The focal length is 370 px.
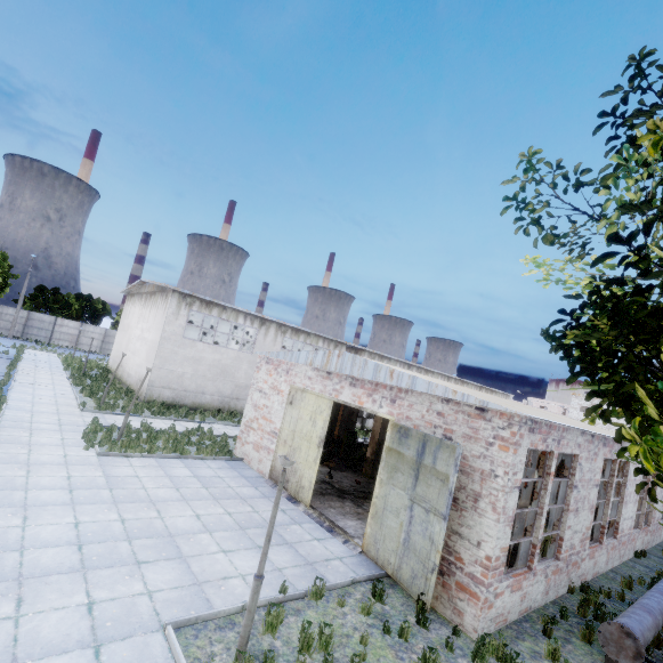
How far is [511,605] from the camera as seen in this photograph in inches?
347

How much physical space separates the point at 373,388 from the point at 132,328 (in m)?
27.2

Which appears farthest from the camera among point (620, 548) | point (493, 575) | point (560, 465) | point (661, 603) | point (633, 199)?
point (560, 465)

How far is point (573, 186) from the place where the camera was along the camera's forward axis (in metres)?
4.91

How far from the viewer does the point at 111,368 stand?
34.2m

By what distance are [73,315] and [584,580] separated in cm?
6072

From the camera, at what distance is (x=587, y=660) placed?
8089mm

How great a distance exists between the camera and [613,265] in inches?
178

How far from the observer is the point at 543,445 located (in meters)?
9.30

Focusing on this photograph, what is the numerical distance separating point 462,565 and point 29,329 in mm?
55547

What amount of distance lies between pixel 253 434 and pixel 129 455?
5.11 metres

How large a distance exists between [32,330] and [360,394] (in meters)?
51.2

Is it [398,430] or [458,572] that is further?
[398,430]

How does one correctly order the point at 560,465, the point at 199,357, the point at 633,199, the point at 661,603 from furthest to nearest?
the point at 560,465 → the point at 199,357 → the point at 661,603 → the point at 633,199

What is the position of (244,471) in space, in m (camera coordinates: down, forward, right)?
(6.03, 15.20, -3.71)

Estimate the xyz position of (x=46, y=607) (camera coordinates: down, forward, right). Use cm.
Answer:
(465, 580, -479)

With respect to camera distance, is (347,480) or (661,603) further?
(347,480)

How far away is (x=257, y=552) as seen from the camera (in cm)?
912

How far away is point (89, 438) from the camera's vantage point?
14.0 metres

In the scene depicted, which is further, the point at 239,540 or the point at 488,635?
the point at 239,540

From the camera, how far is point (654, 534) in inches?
760

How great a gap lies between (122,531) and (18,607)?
116 inches

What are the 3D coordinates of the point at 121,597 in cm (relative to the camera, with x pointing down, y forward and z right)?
(494, 645, -389)
